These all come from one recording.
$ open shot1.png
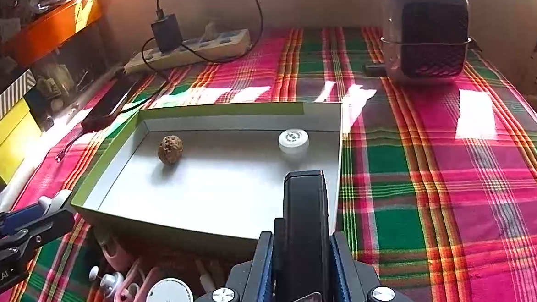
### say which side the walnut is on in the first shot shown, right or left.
left

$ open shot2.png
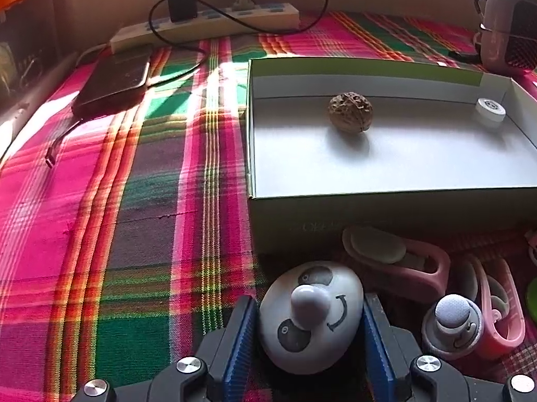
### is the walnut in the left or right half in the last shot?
right

